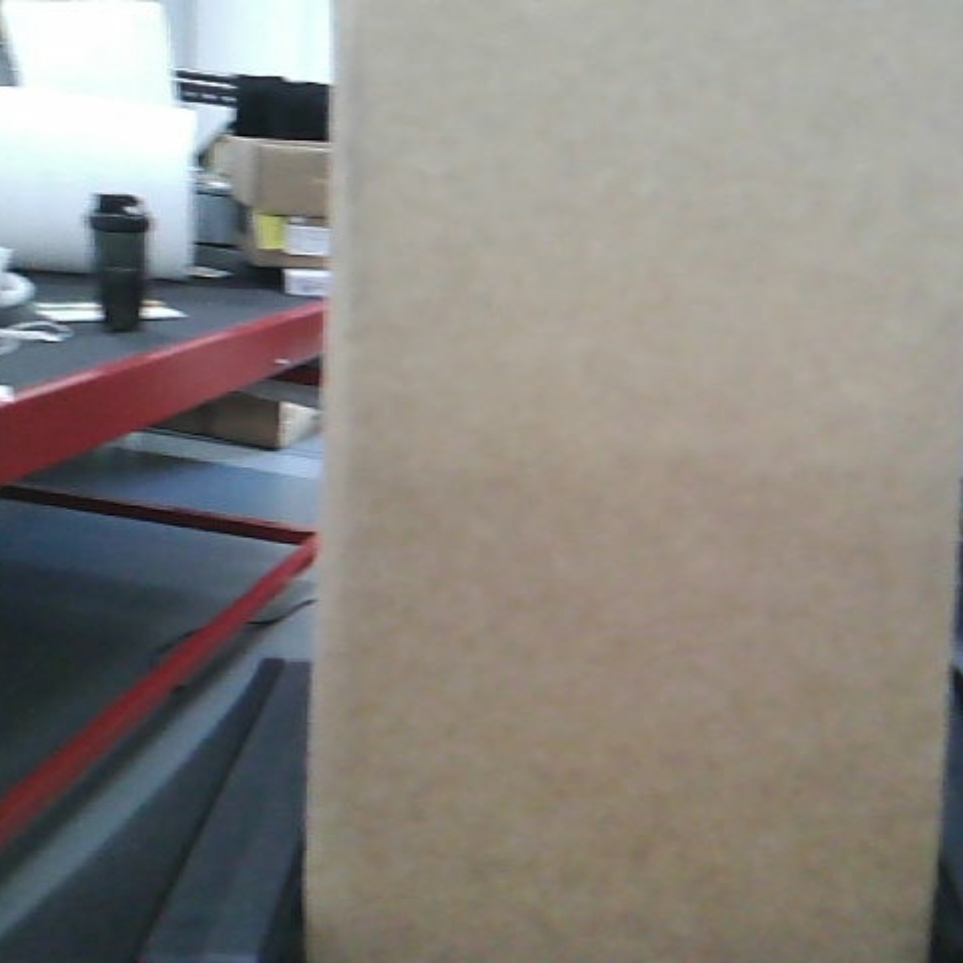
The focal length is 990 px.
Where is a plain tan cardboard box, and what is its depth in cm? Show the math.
Location: (657, 259)
Edge pixels: (330, 469), (958, 492)
Apparent size = √((958 - 330)² + (492 - 469)²) = 628 px
Physical size ≈ 4.9 cm
Depth = focal length · physical size / apparent size = 990 · 4.9 / 628 = 7.7 cm
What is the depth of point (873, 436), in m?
0.078
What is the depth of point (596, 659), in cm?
7.8
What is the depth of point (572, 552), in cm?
7.8
